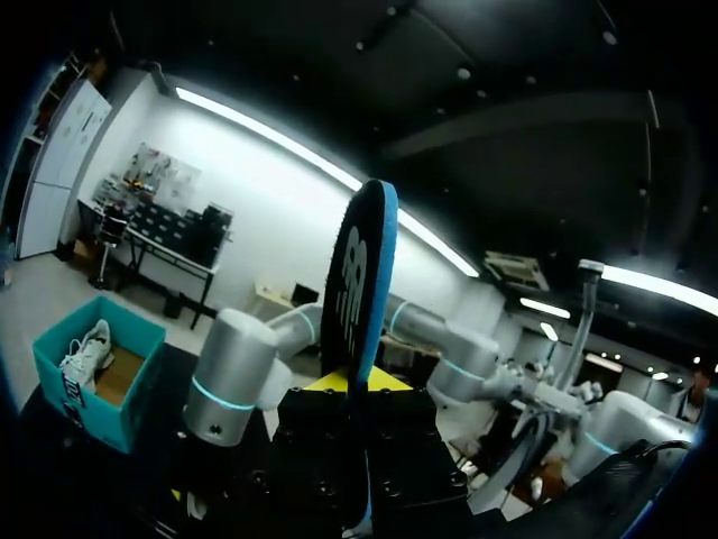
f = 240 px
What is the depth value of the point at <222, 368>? 0.8 ft.
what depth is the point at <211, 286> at 8.8 ft.
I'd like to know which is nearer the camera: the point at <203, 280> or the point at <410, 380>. The point at <203, 280>.
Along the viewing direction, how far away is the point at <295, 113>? 8.0 ft.
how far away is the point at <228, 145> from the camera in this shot 7.9 ft.
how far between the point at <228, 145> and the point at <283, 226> 4.5 ft.
